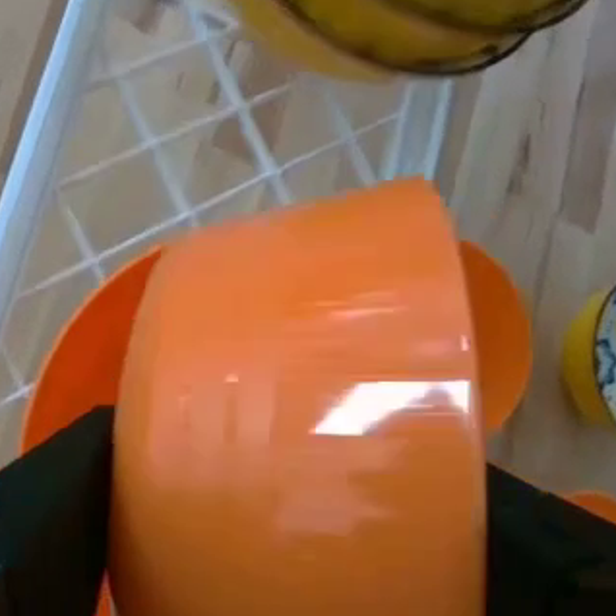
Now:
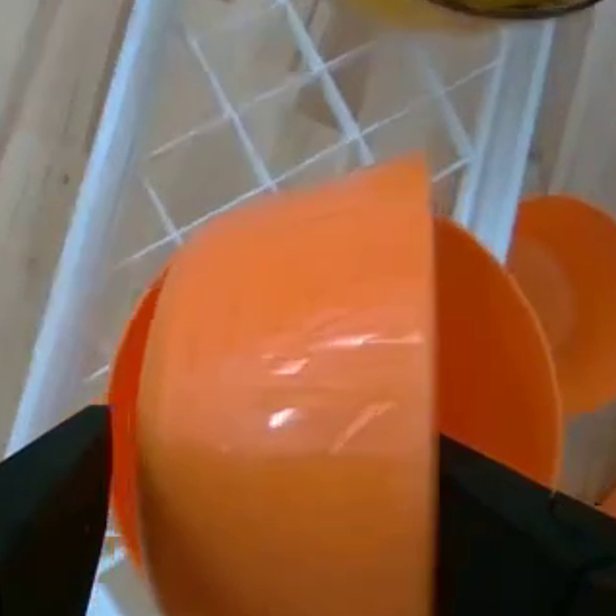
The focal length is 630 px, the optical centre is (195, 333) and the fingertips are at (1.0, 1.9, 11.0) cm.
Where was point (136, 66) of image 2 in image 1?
[60, 85]
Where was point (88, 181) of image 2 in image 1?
[4, 199]
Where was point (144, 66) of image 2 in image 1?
[68, 86]
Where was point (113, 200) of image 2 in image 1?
[30, 221]
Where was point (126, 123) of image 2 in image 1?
[47, 142]
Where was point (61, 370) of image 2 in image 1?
out of view
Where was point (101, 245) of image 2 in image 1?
[16, 266]
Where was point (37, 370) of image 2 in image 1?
out of view
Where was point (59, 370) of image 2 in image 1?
out of view
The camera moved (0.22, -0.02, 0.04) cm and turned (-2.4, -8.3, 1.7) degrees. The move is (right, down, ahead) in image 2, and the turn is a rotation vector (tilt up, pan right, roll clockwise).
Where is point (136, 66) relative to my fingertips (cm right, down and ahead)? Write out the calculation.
In image 1: (60, 85)
Lens distortion: small
With the camera's turn undone = (60, 85) rotated by (2.4, 8.3, -1.7) degrees = (144, 62)
Disparity in x = 144 - 136 = 8 px, too small to triangulate
Estimated depth ≈ 18.3 cm
Right of the camera = (x - centre x) · depth / focal length = (136 - 195) · 18.3 / 630 = -1.7 cm
Down from the camera = (y - centre y) · depth / focal length = (66 - 333) · 18.3 / 630 = -7.8 cm
From the fingertips = (right, down, depth) - fingertips = (-1.7, -7.8, 18.3) - (1.0, 1.9, 11.0) = (-2.7, -9.7, 7.3) cm
Between the fingers? no
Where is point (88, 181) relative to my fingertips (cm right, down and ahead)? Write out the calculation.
In image 1: (4, 199)
Lens distortion: small
With the camera's turn undone = (4, 199) rotated by (2.4, 8.3, -1.7) degrees = (95, 180)
Disparity in x = 95 - 88 = 7 px, too small to triangulate
Estimated depth ≈ 18.0 cm
Right of the camera = (x - centre x) · depth / focal length = (88 - 195) · 18.0 / 630 = -3.1 cm
Down from the camera = (y - centre y) · depth / focal length = (181 - 333) · 18.0 / 630 = -4.3 cm
From the fingertips = (right, down, depth) - fingertips = (-3.1, -4.3, 18.0) - (1.0, 1.9, 11.0) = (-4.1, -6.2, 7.0) cm
Between the fingers? no
